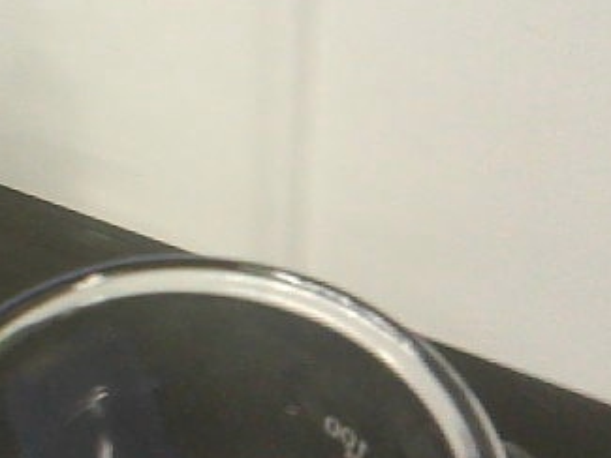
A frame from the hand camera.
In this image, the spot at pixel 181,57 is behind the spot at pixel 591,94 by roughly 15.8 cm.
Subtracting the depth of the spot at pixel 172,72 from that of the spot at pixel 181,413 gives -68.7 cm.
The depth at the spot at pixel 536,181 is 67.1 cm.
